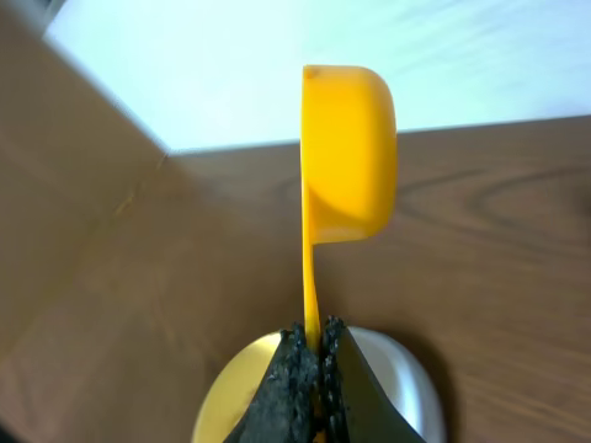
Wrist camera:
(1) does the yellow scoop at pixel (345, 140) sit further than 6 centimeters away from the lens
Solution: yes
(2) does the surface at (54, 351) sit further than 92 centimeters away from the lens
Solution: no
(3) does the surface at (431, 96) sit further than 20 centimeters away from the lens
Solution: yes
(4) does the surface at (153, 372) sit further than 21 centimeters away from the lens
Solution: yes
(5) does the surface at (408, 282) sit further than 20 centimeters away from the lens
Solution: yes
